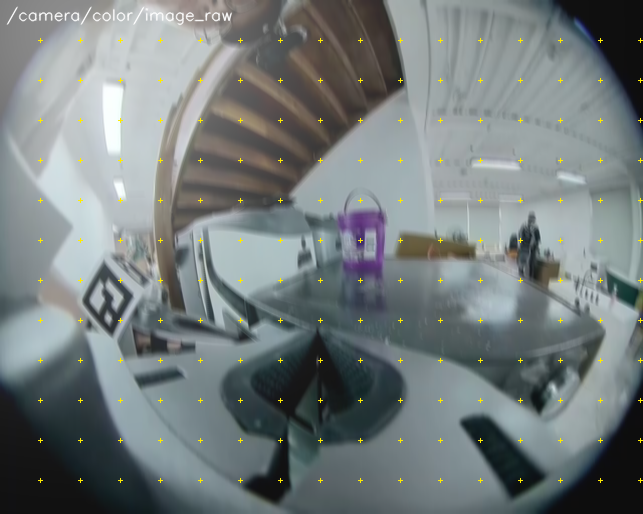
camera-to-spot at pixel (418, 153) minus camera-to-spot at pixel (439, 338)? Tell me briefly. 1032mm more distance.
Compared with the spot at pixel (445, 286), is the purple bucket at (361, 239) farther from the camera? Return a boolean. True
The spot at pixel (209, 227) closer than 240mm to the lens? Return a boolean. False
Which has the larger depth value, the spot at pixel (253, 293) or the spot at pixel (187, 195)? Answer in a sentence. My answer is the spot at pixel (187, 195).
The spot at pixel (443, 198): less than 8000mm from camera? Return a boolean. True
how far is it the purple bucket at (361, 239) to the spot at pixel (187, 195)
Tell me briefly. Roughly 1526mm.
